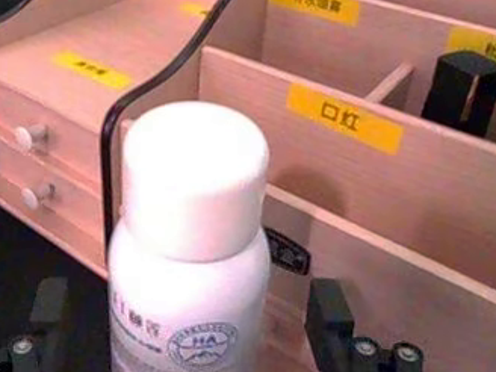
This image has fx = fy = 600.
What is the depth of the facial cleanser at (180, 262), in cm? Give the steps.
Real size ≈ 4.1 cm
Opposite edges: (109, 265), (269, 260)
Size in pixels = √((269 − 109)² + (265 − 260)²) = 160 px
Distance = focal length × real size ÷ size in pixels = 600 × 4.1 ÷ 160 = 15.4 cm
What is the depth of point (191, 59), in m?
0.278
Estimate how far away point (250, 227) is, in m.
0.143
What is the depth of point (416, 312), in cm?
19.0
